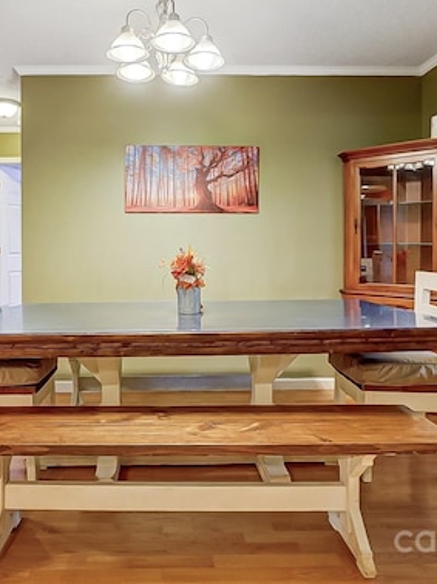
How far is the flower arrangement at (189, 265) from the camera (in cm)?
210.5
